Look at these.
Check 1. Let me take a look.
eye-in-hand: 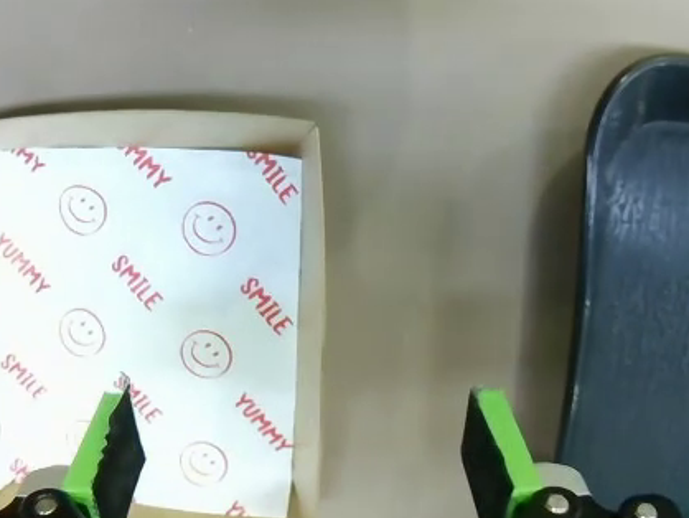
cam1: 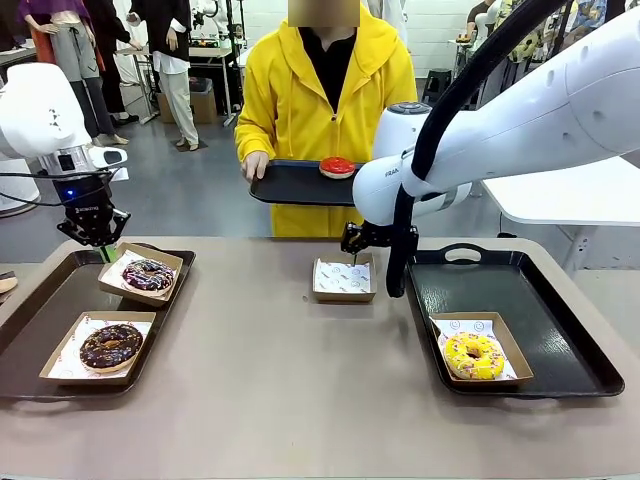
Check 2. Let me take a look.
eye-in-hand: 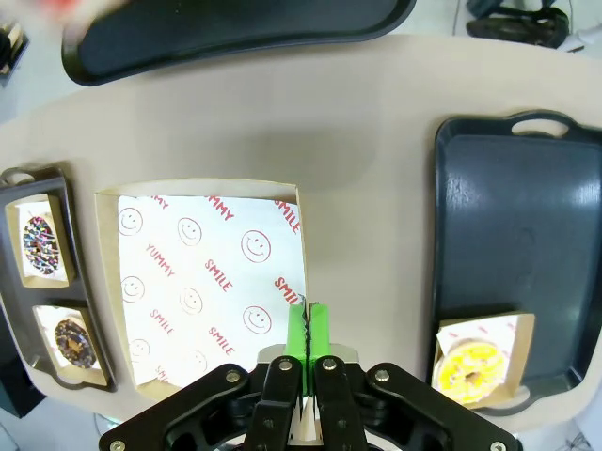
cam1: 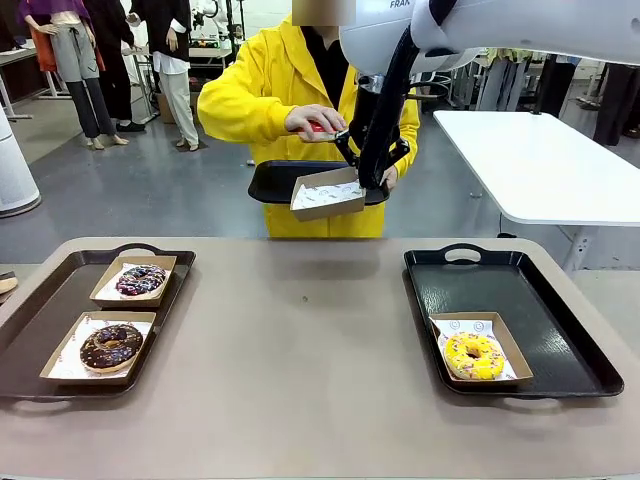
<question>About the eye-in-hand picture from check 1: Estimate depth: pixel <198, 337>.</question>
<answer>19.8 centimetres</answer>
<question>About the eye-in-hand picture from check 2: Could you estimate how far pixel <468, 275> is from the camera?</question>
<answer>37.8 centimetres</answer>
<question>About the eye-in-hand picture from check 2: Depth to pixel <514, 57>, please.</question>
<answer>31.4 centimetres</answer>
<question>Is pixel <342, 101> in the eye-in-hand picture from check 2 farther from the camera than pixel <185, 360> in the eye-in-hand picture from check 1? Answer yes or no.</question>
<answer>yes</answer>
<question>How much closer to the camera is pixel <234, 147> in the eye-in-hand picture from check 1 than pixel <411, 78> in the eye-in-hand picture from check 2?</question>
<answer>15.8 centimetres</answer>
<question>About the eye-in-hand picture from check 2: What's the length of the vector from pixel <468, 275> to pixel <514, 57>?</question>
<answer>27.4 centimetres</answer>
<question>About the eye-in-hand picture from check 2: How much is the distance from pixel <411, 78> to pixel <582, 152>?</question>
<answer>24.8 centimetres</answer>
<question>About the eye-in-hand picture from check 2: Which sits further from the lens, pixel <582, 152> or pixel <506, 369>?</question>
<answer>pixel <506, 369></answer>
